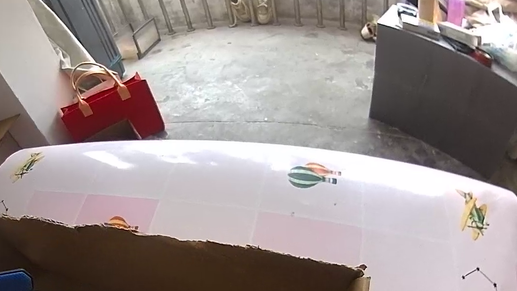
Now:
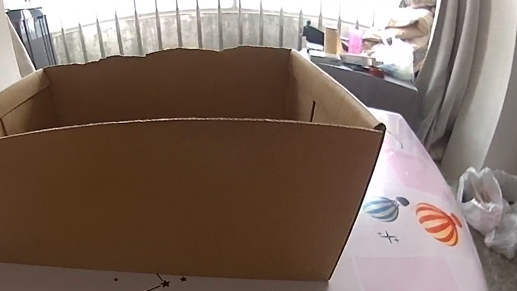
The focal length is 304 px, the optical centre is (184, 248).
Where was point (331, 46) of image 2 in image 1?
[426, 10]
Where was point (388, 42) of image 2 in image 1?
[494, 16]
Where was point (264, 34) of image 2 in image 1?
out of view
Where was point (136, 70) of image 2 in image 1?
[77, 245]
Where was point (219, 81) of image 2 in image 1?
[211, 286]
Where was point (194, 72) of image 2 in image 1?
[164, 268]
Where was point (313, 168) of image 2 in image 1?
out of view
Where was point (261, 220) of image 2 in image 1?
out of view
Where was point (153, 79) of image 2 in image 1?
[106, 260]
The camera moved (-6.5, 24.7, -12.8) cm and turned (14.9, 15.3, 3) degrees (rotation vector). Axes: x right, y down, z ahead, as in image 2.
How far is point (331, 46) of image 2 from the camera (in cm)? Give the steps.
Match in image 1: (426, 10)
Lens distortion: too large to triangulate
Estimated depth ≈ 101.5 cm
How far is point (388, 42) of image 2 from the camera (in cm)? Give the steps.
Match in image 1: (494, 16)
Lens distortion: too large to triangulate
Estimated depth ≈ 85.5 cm
